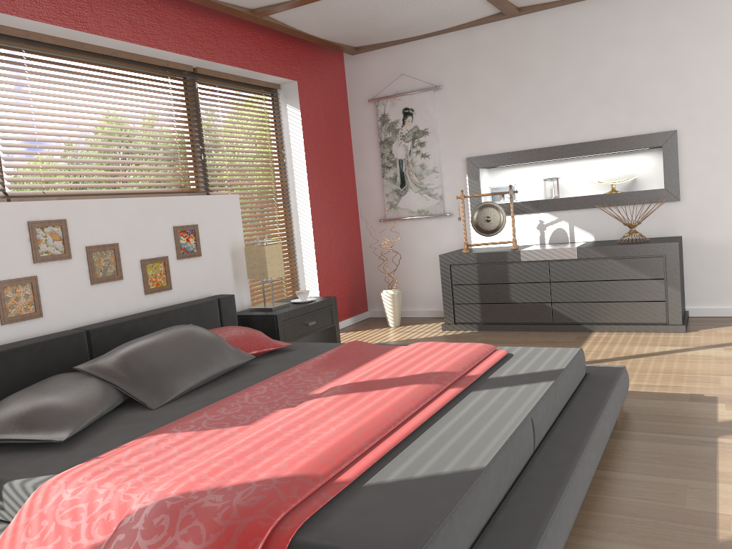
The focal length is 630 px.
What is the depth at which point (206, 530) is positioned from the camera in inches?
55.9

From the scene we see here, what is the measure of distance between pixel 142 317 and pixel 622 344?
292 cm

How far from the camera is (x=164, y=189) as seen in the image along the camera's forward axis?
410cm

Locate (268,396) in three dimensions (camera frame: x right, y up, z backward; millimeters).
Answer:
(-371, -463, -2407)

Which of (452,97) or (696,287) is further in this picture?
(452,97)

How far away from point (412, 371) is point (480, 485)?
918 mm

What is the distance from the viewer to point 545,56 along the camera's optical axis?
4.96 metres

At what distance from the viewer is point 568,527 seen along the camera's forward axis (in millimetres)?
1728

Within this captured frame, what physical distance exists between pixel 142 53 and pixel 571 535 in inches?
141

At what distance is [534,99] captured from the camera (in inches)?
198

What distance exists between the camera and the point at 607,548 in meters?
1.78

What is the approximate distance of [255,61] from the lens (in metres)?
4.68

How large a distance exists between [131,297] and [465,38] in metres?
3.44

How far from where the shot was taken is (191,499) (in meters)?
1.53

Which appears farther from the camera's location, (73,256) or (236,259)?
(236,259)

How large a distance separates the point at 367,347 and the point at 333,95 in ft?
10.5

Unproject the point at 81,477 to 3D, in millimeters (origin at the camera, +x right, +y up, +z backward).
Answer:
(-796, -570, -1775)

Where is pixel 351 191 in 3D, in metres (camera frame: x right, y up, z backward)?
(-0.13, 0.77, -5.84)

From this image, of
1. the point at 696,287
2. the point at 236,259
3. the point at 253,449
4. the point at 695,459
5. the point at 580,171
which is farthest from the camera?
the point at 580,171

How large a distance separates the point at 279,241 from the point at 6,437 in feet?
10.7

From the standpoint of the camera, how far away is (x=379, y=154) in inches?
227

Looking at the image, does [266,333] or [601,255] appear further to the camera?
[601,255]

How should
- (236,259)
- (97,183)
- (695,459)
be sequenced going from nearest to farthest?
(695,459) < (97,183) < (236,259)
